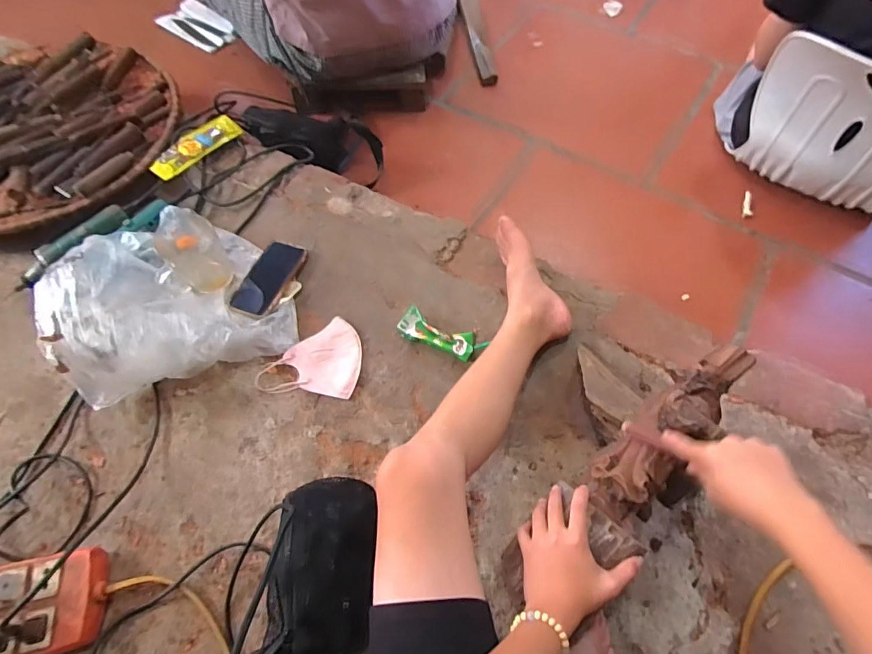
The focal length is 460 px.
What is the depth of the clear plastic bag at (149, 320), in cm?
69.7
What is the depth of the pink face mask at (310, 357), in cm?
71.1
